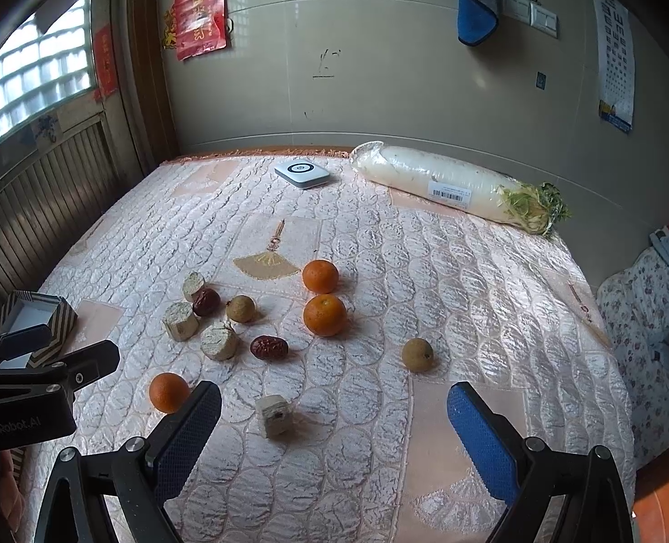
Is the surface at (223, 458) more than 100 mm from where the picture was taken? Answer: yep
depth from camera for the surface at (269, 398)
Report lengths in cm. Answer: Estimated at 16.3 cm.
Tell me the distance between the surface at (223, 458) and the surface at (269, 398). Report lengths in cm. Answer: Close to 5.8 cm.
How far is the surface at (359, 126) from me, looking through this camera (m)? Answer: Looks like 0.668 m.
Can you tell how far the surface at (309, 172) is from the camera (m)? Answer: 0.425 m.
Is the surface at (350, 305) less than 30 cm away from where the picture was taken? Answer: yep
